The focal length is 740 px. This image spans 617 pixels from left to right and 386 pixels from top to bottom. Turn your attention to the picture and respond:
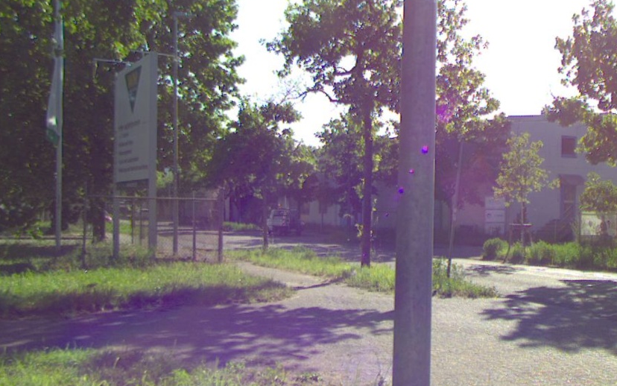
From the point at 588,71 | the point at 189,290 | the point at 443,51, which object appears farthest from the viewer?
the point at 588,71

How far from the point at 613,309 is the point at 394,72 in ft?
24.8

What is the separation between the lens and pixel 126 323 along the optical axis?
339 inches

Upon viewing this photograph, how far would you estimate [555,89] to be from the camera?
2229 cm

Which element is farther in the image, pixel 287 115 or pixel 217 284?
pixel 287 115

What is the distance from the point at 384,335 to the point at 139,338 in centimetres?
273

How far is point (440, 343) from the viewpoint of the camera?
322 inches

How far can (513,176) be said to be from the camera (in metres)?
26.9

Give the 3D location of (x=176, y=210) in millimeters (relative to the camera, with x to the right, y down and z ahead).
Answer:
(-3747, 490, 21663)

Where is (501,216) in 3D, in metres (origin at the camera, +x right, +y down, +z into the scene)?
(10.18, 1.20, 38.15)

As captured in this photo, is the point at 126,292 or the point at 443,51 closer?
the point at 443,51

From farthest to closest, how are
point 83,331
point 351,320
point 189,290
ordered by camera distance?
point 189,290
point 351,320
point 83,331

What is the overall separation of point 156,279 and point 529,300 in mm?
6478

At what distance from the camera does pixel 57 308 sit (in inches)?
365

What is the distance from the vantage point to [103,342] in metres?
7.39

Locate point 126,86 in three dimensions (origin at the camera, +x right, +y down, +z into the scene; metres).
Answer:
(-4.34, -2.47, 18.39)

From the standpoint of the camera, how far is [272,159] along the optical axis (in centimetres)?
2311

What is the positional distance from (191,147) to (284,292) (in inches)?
553

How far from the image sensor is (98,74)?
21581 millimetres

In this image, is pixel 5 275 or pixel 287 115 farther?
pixel 287 115

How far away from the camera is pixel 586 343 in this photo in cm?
847

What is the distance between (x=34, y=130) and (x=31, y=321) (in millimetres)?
13916

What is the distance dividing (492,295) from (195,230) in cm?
843
